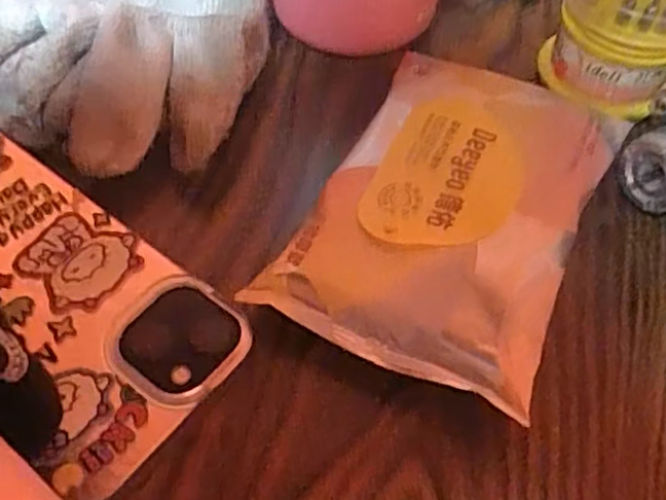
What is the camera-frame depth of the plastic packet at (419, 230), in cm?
23.1
